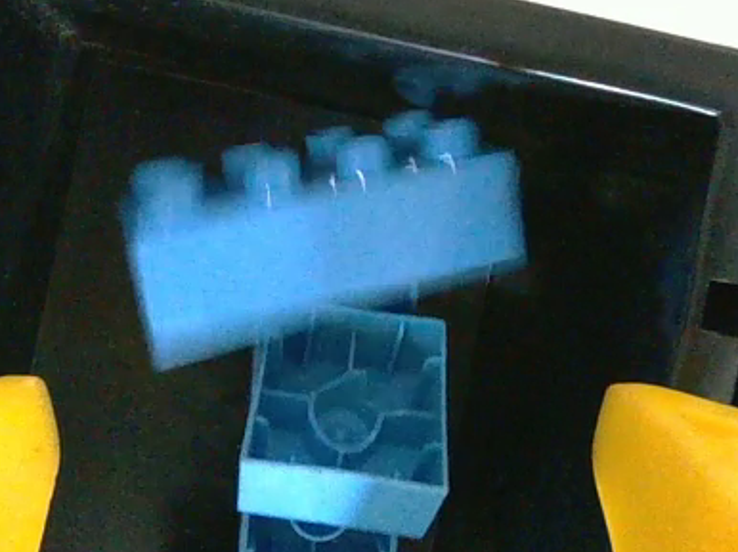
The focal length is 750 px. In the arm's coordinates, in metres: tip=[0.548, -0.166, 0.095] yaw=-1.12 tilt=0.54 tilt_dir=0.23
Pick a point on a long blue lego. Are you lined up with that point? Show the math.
Long blue lego: at (322, 239)
Where the gripper would land: (292, 342)
Error right in the image ≈ 0.002 m
Error up in the image ≈ 0.021 m
Image right, in the arm's axes = (cos(yaw), sin(yaw)) = (cos(-1.12), sin(-1.12)) = (0.436, -0.900)
Image up, in the arm's axes = (-sin(yaw), cos(yaw)) = (0.900, 0.436)
Move = error right × image right + error up × image up = 0.002 × (0.436, -0.900) + 0.021 × (0.900, 0.436) = (0.020, 0.007) m
Goal = tip + move = (0.548, -0.166) + (0.020, 0.007) = (0.568, -0.159) m
Length of the move = √(0.020² + 0.007²) = 0.021 m
Lined up (within 0.02 m)? 0.021 ≥ 0.02, so no
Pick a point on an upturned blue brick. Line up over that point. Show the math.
Upturned blue brick: at (343, 430)
Where the gripper would land: (292, 342)
Error right in the image ≈ 0.009 m
Error up in the image ≈ -0.016 m
Image right, in the arm's axes = (cos(yaw), sin(yaw)) = (cos(-1.12), sin(-1.12)) = (0.436, -0.900)
Image up, in the arm's axes = (-sin(yaw), cos(yaw)) = (0.900, 0.436)
Move = error right × image right + error up × image up = 0.009 × (0.436, -0.900) + (-0.016) × (0.900, 0.436) = (-0.010, -0.015) m
Goal = tip + move = (0.548, -0.166) + (-0.010, -0.015) = (0.538, -0.181) m
Length of the move = √((-0.010)² + (-0.015)²) = 0.018 m
Lined up to begin with (within 0.02 m)? 0.018 < 0.02, so yes
